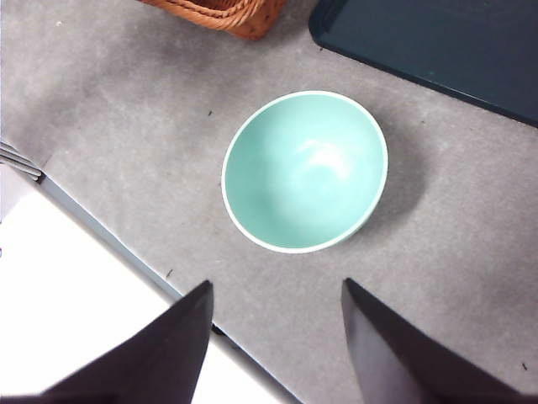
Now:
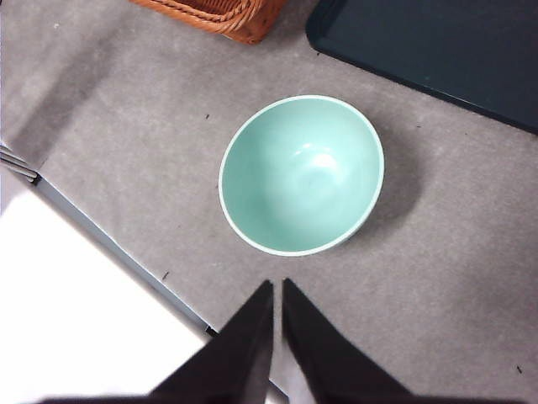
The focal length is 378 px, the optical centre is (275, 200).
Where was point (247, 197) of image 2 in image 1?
[250, 194]
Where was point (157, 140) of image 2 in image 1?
[160, 137]
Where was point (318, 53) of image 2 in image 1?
[321, 48]
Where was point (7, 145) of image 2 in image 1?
[10, 143]
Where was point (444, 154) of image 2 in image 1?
[448, 149]
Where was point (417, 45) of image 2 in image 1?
[421, 40]
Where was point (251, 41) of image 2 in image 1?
[254, 37]
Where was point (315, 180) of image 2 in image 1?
[318, 177]
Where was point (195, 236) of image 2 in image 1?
[198, 234]
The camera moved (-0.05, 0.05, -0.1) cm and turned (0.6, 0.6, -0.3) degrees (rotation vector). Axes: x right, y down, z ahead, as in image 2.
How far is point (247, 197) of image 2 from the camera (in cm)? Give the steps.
In image 1: (250, 194)
Lens distortion: small
Without the rotation = (250, 194) rotated by (-0.6, -0.6, 0.3) degrees = (246, 198)
Parallax in x = 246 − 247 = -1 px, too small to triangulate
Estimated depth ≈ 30.4 cm
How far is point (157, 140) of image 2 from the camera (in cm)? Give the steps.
In image 1: (160, 137)
Lens distortion: small
Without the rotation = (160, 137) rotated by (-0.6, -0.6, 0.3) degrees = (156, 140)
Parallax in x = 156 − 157 = -1 px, too small to triangulate
Estimated depth ≈ 38.9 cm
